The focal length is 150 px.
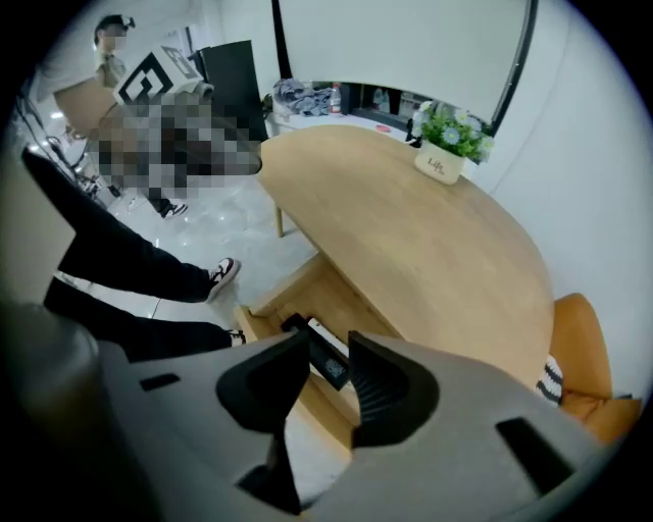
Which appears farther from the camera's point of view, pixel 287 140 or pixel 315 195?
pixel 287 140

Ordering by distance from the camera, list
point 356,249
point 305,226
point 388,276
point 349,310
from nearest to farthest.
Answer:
point 388,276 < point 356,249 < point 305,226 < point 349,310

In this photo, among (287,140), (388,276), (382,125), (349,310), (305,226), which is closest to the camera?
(388,276)

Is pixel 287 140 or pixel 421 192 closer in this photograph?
pixel 421 192

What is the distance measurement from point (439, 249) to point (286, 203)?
0.910 feet

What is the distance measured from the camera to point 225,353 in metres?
0.06

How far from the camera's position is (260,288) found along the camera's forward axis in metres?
0.66

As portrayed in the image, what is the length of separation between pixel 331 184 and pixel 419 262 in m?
0.22

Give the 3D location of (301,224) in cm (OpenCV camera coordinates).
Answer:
(-4.3, -5.0, 24.5)

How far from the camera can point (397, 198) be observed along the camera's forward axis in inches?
10.93

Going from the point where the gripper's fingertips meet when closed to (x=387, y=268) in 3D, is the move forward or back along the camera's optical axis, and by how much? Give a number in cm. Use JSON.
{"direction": "forward", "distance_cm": 9.6}

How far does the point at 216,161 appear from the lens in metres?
0.13

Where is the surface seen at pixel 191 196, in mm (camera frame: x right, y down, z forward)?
(-1235, -540, 1070)

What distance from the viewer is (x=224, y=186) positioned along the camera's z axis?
3.578ft

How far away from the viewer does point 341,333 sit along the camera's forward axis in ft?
0.83

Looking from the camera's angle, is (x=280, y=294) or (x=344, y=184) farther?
(x=344, y=184)

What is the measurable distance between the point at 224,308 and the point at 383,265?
713 mm

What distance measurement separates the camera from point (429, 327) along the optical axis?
16.1 centimetres

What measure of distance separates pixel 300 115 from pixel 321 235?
4.068 feet

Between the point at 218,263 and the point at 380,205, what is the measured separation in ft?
2.43

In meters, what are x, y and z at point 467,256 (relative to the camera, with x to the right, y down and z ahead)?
(0.240, 0.001, 0.211)

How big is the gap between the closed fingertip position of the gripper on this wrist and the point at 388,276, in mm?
128

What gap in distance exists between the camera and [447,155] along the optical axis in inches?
10.39

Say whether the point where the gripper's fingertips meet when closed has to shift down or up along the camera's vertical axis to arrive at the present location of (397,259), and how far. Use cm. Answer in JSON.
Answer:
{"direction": "up", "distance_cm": 4.8}

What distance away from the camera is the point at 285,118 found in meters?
1.01

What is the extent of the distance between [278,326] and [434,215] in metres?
0.36

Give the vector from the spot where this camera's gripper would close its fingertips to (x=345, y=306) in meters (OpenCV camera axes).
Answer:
(0.040, 0.041, 0.172)
